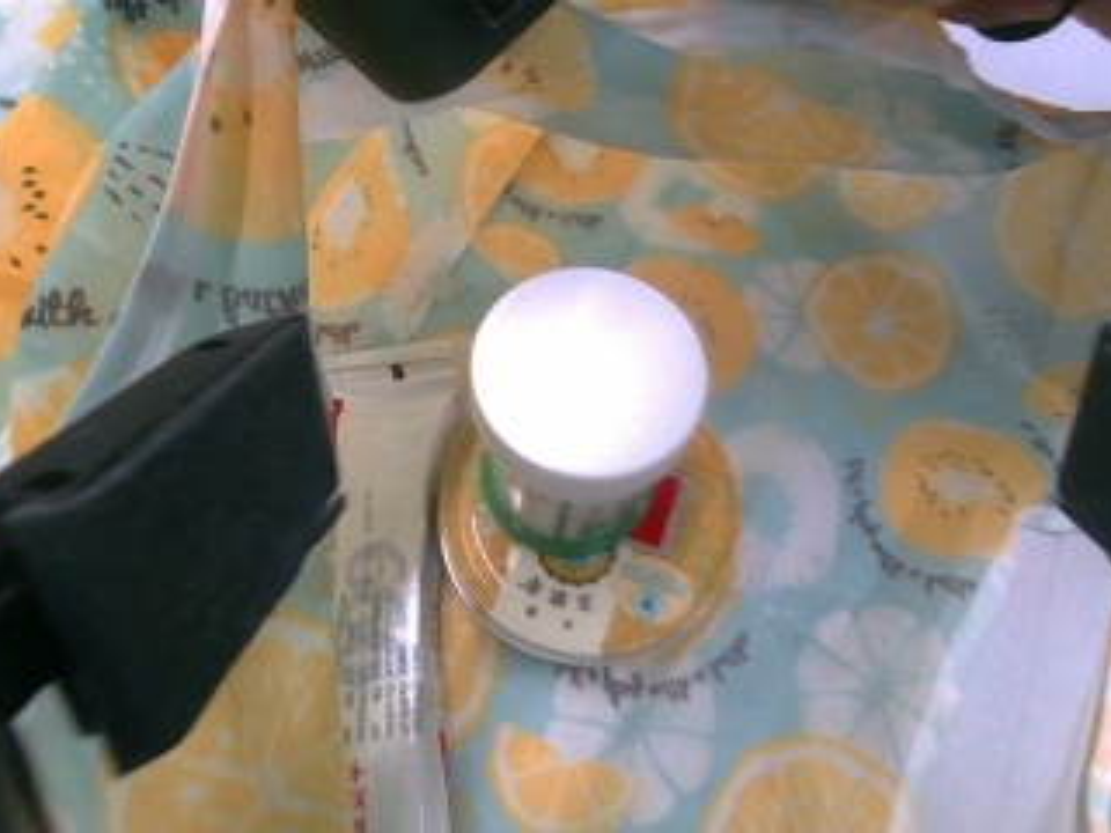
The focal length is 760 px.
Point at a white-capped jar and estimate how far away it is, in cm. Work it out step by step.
Position in the image: (588, 348)
Endpoints: (473, 413), (703, 413)
Apparent span = 703 - 473 = 230 px
Physical span ≈ 3.7 cm
Distance from the camera = focal length · physical span / apparent span = 760 · 3.7 / 230 = 12.2 cm
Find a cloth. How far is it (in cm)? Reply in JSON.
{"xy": [897, 227], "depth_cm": 24.4}
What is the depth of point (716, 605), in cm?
19.1
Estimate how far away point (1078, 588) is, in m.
0.212
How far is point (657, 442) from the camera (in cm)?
12.3
